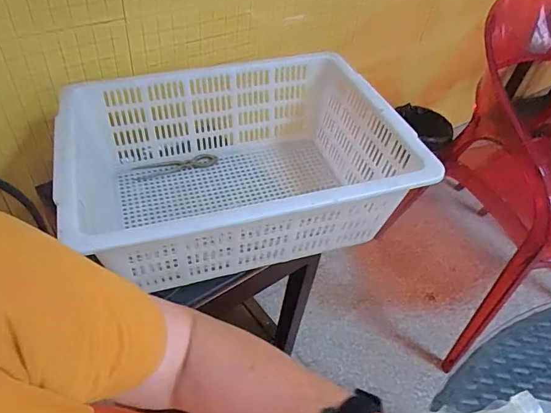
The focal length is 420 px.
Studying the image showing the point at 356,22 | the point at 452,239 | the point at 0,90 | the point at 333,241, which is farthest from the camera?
the point at 452,239

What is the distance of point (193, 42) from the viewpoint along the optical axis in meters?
0.987

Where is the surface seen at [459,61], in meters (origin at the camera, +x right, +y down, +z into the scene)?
(0.735, -0.579, 1.748)

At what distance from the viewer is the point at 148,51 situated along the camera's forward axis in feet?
3.149

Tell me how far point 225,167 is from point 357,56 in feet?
2.404

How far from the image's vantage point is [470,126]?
3.486 ft

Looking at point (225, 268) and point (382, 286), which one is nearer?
point (225, 268)

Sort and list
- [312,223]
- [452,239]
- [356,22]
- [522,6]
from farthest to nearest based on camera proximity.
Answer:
[452,239], [356,22], [522,6], [312,223]

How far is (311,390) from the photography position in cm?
30.1

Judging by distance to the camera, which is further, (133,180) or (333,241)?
(133,180)

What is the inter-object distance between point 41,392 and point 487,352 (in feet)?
1.453

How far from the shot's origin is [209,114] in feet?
2.834

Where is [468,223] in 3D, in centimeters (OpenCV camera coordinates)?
(73.0, 6.6, 165.0)

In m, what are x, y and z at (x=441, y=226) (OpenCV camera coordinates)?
(0.614, 0.076, 1.604)

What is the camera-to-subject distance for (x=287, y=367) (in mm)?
315

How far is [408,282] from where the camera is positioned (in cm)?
139.8

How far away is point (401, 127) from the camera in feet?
2.317

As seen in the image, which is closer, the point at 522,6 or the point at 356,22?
the point at 522,6

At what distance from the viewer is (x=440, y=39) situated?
5.260 ft

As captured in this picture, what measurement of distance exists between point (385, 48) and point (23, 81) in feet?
3.626

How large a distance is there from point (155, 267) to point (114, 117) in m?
0.372

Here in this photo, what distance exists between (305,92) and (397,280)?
772mm

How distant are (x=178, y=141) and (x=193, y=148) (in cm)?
3.6
